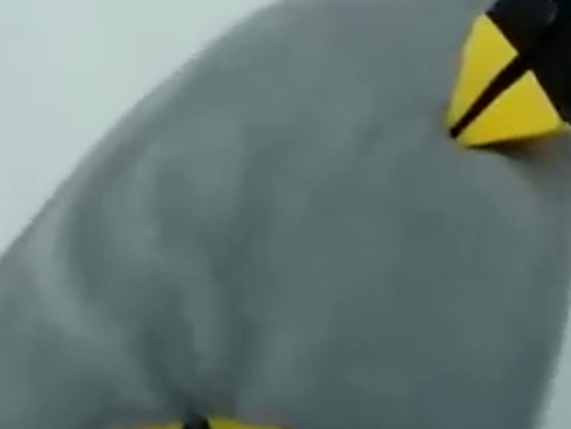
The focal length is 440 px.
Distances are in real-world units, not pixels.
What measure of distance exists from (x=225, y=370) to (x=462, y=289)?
78 mm

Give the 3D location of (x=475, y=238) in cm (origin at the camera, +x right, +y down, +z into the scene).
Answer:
(6.5, 0.7, 14.0)

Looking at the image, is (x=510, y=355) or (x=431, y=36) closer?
(x=510, y=355)

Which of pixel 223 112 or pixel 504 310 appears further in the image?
pixel 223 112

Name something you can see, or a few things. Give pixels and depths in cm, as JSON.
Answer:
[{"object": "grey towel", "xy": [297, 254], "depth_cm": 14.4}]

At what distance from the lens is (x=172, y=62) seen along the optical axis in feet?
0.780

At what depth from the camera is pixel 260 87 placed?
0.192 metres

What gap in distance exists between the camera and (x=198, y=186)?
161 millimetres

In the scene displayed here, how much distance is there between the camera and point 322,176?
15.9 centimetres

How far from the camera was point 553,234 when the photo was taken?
0.140 meters

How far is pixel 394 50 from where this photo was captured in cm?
20.3

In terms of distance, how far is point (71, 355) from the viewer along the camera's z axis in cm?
12.6

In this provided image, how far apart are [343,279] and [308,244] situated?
0.017 meters

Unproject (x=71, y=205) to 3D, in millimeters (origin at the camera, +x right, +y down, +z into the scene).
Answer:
(-86, -5, 162)

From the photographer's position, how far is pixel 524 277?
131mm

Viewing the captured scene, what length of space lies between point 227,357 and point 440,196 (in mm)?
91

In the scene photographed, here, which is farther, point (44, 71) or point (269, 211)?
point (44, 71)

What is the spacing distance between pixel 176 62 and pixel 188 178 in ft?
0.352
